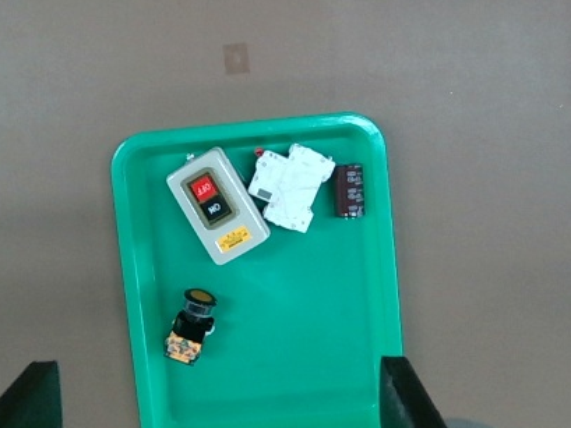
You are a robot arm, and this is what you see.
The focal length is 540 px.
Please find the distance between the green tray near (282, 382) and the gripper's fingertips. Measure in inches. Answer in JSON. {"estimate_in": 16.8}
